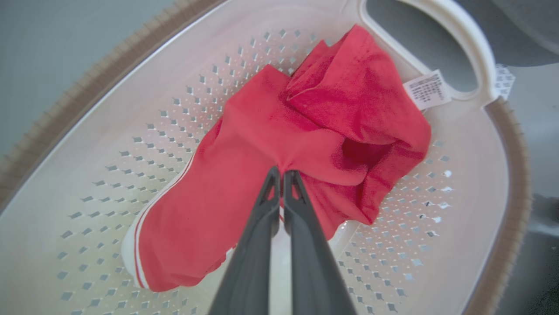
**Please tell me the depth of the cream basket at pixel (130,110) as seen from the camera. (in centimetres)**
13.0

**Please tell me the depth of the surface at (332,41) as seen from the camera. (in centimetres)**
14.4

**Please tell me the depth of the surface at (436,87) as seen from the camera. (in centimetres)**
12.8

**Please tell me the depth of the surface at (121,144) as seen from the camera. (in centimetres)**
14.0

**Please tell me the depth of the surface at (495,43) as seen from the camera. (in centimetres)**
21.5

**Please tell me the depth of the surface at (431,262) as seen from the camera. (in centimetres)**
14.6

